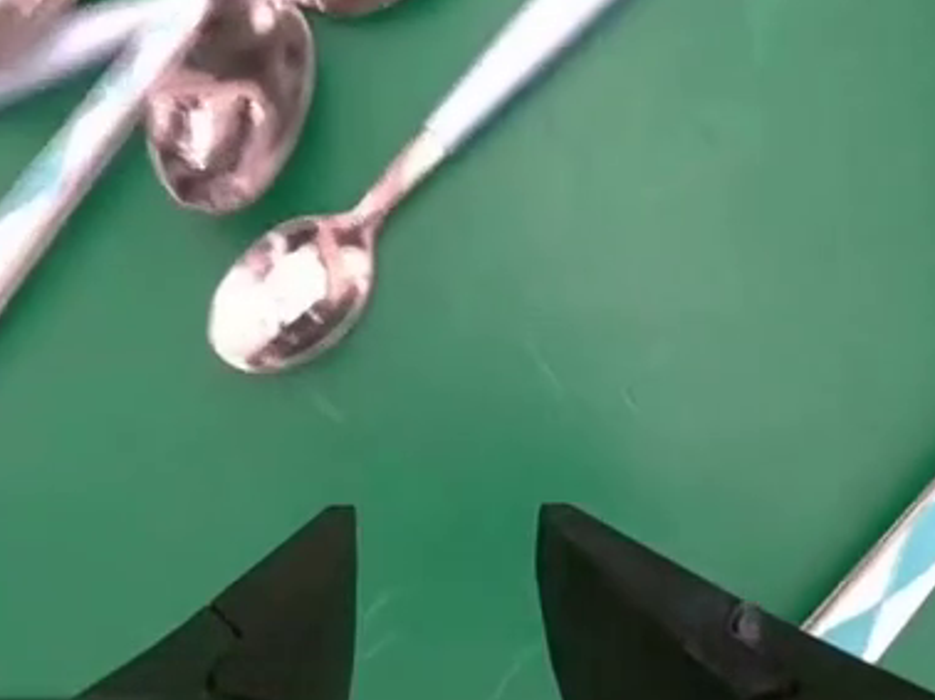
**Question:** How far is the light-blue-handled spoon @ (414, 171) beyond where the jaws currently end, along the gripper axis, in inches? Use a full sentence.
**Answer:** Looking down the gripper's axis, the fingertips are behind the light-blue-handled spoon @ (414, 171) by 3.8 inches.

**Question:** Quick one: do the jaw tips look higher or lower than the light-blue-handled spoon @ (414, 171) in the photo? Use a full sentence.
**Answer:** The jaw tips are lower in the photo.

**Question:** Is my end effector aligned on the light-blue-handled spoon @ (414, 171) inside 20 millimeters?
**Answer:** no

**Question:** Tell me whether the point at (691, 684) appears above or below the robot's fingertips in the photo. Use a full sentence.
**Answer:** In the photo, the point at (691, 684) is below the robot's fingertips.

